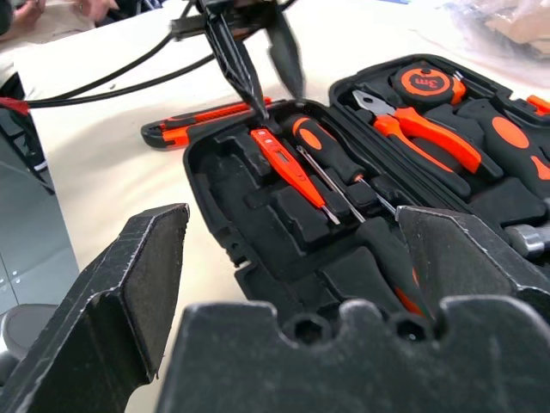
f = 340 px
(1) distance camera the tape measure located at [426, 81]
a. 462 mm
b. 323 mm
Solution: b
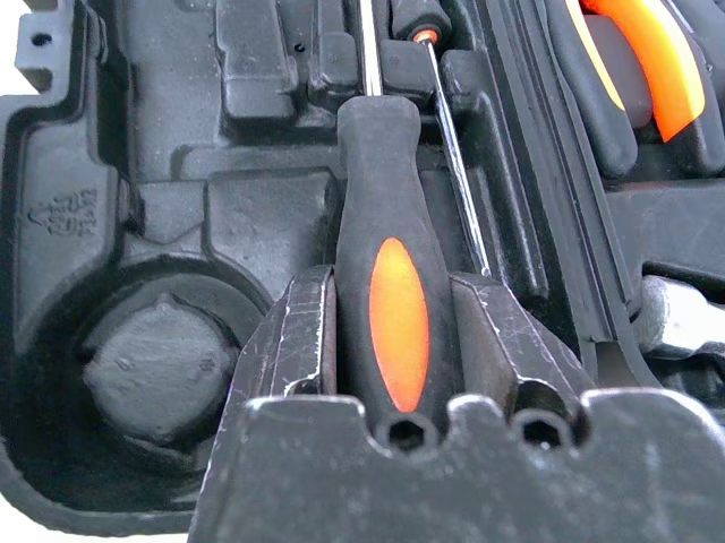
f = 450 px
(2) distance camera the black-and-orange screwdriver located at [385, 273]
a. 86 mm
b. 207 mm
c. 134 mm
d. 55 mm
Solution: a
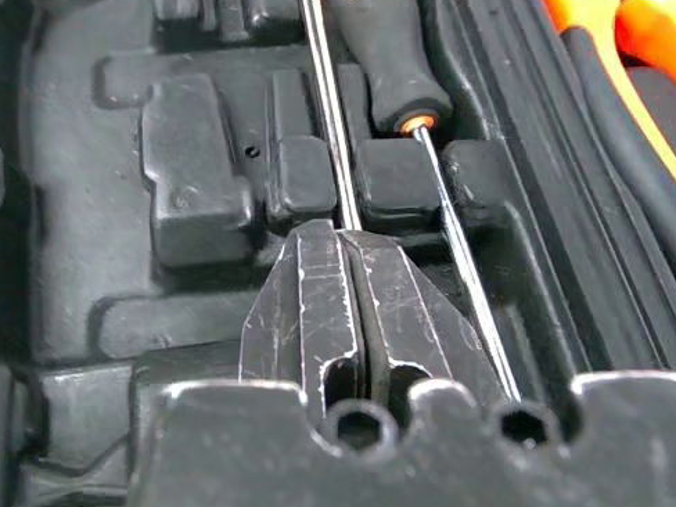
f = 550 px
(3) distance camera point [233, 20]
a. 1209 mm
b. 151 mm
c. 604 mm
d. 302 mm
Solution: b
